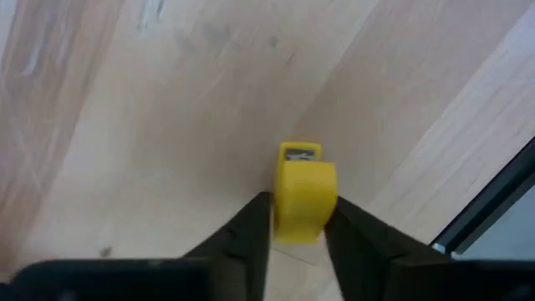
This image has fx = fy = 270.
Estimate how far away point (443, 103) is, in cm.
10.5
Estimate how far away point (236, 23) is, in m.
0.09
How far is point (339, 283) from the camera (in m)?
0.09
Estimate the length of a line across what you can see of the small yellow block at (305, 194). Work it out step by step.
Physical size ≈ 3.9 cm
Edge pixels: (305, 142), (305, 243)
Size in pixels = 243 - 142 = 101 px
